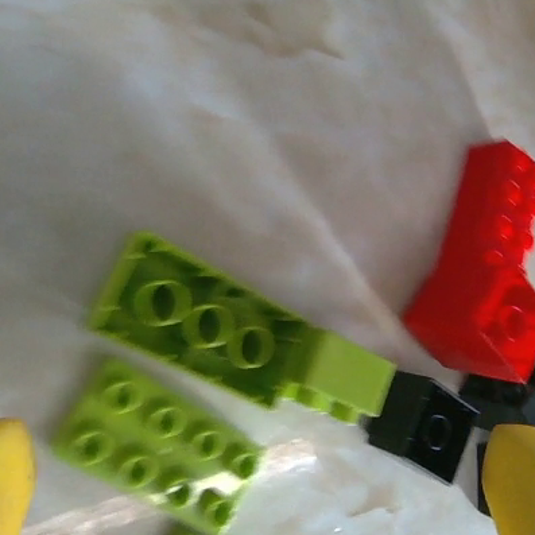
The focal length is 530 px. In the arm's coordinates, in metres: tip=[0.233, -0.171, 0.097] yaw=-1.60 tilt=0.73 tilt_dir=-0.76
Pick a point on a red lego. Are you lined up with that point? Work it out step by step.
Red lego: pixel (487, 286)
Where the gripper would land if lowered vertically: (134, 387)
Gap right in the image ≈ 0.127 m
Gap up in the image ≈ 0.031 m
Image right, in the arm's axes = (cos(yaw), sin(yaw)) = (cos(-1.60), sin(-1.60)) = (-0.029, -1.000)
Image up, in the arm's axes = (-sin(yaw), cos(yaw)) = (1.000, -0.029)
Move = gap right × image right + gap up × image up = 0.127 × (-0.029, -1.000) + 0.031 × (1.000, -0.029) = (0.027, -0.128) m
Goal = tip + move = (0.233, -0.171) + (0.027, -0.128) = (0.260, -0.299) m
Distance to move = √(0.027² + (-0.128)²) = 0.131 m
Lined up (within 0.02 m)? 0.131 ≥ 0.02, so no
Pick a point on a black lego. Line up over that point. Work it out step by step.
Black lego: pixel (426, 426)
Where the gripper would land if lowered vertically: (134, 387)
Gap right in the image ≈ 0.109 m
Gap up in the image ≈ -0.022 m
Image right, in the arm's axes = (cos(yaw), sin(yaw)) = (cos(-1.60), sin(-1.60)) = (-0.029, -1.000)
Image up, in the arm's axes = (-sin(yaw), cos(yaw)) = (1.000, -0.029)
Move = gap right × image right + gap up × image up = 0.109 × (-0.029, -1.000) + (-0.022) × (1.000, -0.029) = (-0.025, -0.108) m
Goal = tip + move = (0.233, -0.171) + (-0.025, -0.108) = (0.208, -0.279) m
Distance to move = √((-0.025)² + (-0.108)²) = 0.111 m
Lined up to begin with (within 0.02 m)? 0.111 ≥ 0.02, so no
